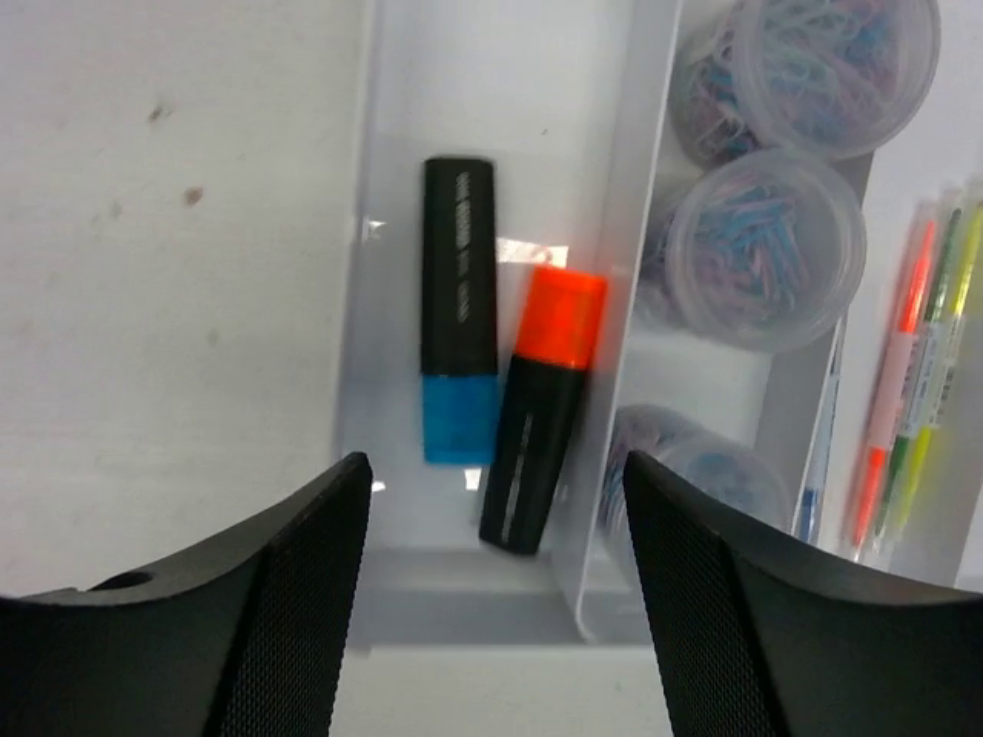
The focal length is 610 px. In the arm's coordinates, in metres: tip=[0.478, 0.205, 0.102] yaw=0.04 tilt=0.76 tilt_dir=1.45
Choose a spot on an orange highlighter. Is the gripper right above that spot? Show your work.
Orange highlighter: at (888, 399)
Spot straight below the gripper: (472, 404)
Offset right in the picture ≈ 0.182 m
Offset up in the picture ≈ -0.007 m
Picture right, in the arm's axes = (cos(yaw), sin(yaw)) = (cos(0.04), sin(0.04)) = (0.999, 0.040)
Picture up, in the arm's axes = (-sin(yaw), cos(yaw)) = (-0.040, 0.999)
Move = offset right × picture right + offset up × picture up = 0.182 × (0.999, 0.040) + (-0.007) × (-0.040, 0.999) = (0.182, 0.000) m
New position = tip + move = (0.478, 0.205) + (0.182, 0.000) = (0.660, 0.205) m
Length of the move = √(0.182² + 0.000²) = 0.182 m
Lined up (within 0.02 m)? 0.182 ≥ 0.02, so no
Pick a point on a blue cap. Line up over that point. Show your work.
Blue cap: at (458, 403)
Spot straight below the gripper: (472, 404)
Offset right in the picture ≈ -0.005 m
Offset up in the picture ≈ 0.000 m
Picture right, in the arm's axes = (cos(yaw), sin(yaw)) = (cos(0.04), sin(0.04)) = (0.999, 0.040)
Picture up, in the arm's axes = (-sin(yaw), cos(yaw)) = (-0.040, 0.999)
Move = offset right × picture right + offset up × picture up = -0.005 × (0.999, 0.040) + 0.000 × (-0.040, 0.999) = (-0.005, 0.000) m
New position = tip + move = (0.478, 0.205) + (-0.005, 0.000) = (0.473, 0.205) m
Length of the move = √((-0.005)² + 0.000²) = 0.005 m
Already lined up (within 0.02 m)? 0.005 < 0.02, so yes
